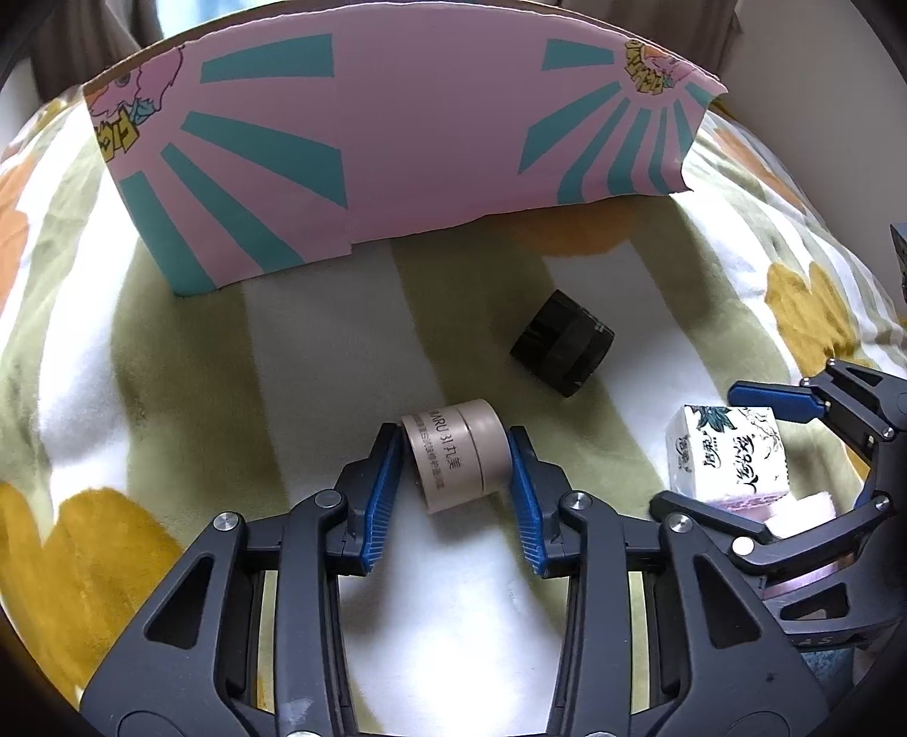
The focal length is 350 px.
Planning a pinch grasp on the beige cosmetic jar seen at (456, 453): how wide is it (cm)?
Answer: 2.9 centimetres
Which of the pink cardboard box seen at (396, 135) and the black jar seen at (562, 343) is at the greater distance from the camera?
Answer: The black jar
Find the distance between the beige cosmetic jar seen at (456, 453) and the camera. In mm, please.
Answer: 102 millimetres
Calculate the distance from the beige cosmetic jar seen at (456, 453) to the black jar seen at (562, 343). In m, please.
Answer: 0.060 metres
